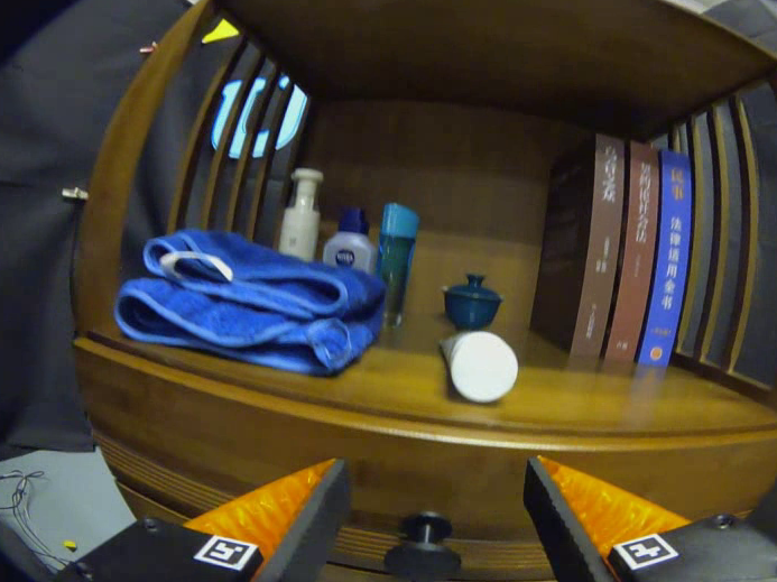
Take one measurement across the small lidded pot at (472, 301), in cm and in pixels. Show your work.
Actual size ≈ 6.5 cm
Edges: (447, 320), (495, 290)
Size in pixels = √((495 − 447)² + (320 − 290)²) = 57 px
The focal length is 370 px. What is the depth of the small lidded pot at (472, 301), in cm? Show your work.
Depth = focal length × actual size ÷ size in pixels = 370 × 6.5 ÷ 57 = 42.2 cm
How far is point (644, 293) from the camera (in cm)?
33.2
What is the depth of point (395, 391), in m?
0.194
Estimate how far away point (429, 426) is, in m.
0.162
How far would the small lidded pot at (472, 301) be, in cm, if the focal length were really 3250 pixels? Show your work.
Depth = focal length × actual size ÷ size in pixels = 3250 × 6.5 ÷ 57 = 370.6 cm
